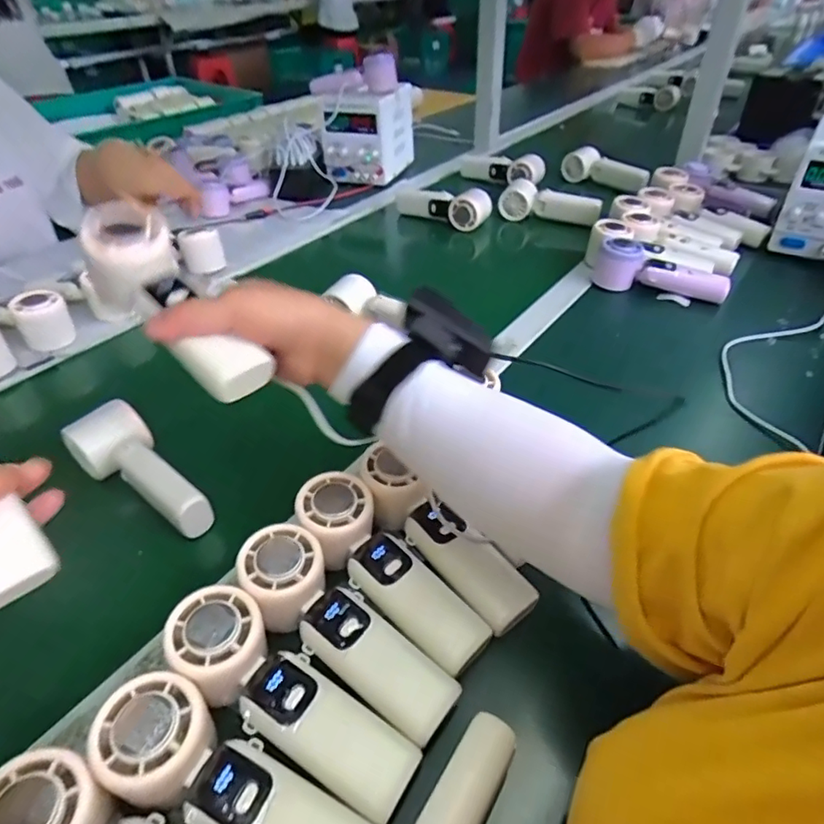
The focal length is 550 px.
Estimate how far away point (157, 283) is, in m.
0.342
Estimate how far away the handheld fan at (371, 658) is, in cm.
35.5
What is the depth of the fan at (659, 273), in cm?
72.4
